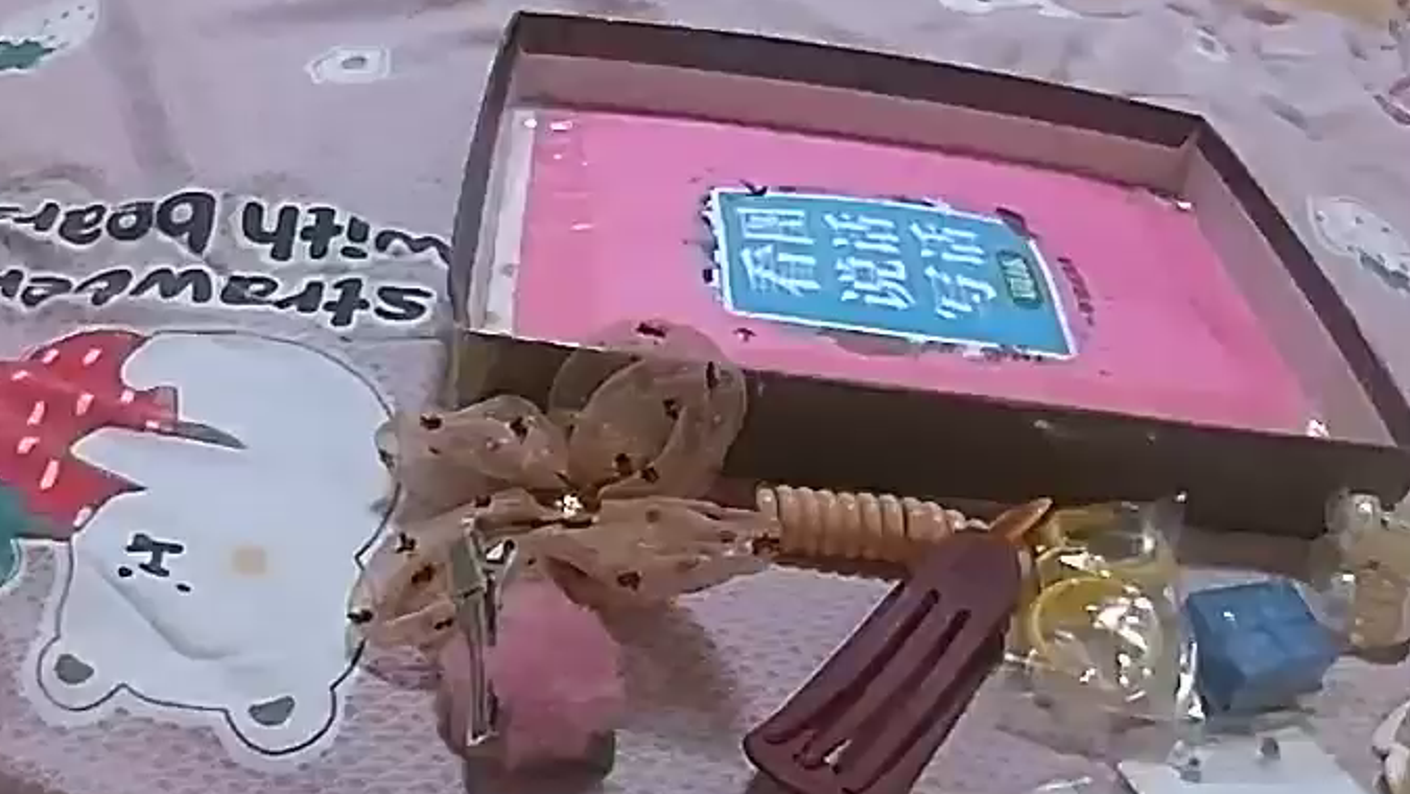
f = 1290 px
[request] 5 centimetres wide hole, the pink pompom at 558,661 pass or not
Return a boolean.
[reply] True
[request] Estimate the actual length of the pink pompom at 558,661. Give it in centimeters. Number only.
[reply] 4.2
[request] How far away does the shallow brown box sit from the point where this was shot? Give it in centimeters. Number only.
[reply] 33.3
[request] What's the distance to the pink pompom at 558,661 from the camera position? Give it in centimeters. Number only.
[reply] 26.6
